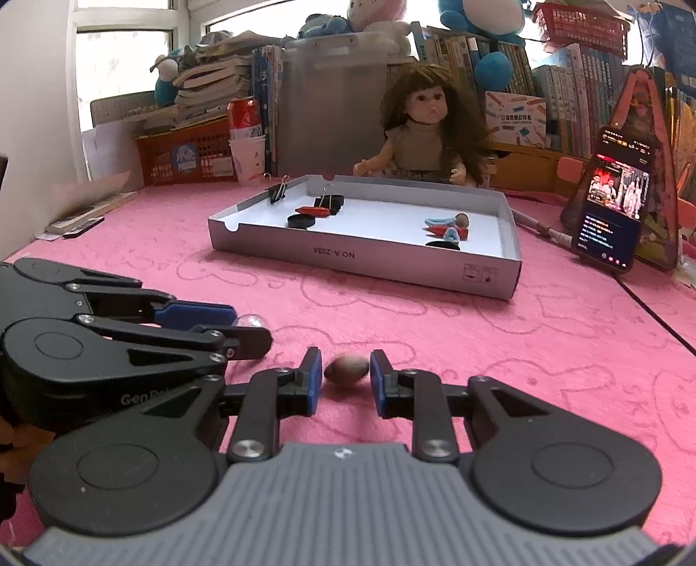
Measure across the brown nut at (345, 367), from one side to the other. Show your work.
Physical size ≈ 1.7 cm
Edges: (335, 357), (359, 381)
Size in pixels = √((359 - 335)² + (381 - 357)²) = 34 px
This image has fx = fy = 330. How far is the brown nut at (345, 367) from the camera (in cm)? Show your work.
Distance = focal length · physical size / size in pixels = 330 · 1.7 / 34 = 16.5 cm
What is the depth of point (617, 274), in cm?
25.9
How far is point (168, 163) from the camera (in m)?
0.736
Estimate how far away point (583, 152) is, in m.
0.457
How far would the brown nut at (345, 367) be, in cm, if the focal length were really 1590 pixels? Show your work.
Distance = focal length · physical size / size in pixels = 1590 · 1.7 / 34 = 79.5 cm
